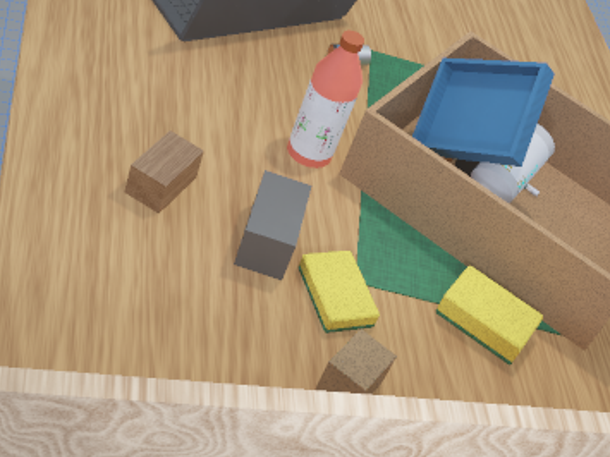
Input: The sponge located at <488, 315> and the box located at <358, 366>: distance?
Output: 0.22 m.
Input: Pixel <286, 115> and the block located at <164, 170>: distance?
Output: 0.27 m.
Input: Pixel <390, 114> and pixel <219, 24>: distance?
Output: 0.31 m.
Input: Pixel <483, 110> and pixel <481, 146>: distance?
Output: 0.06 m.
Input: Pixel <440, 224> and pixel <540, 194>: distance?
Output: 0.23 m.
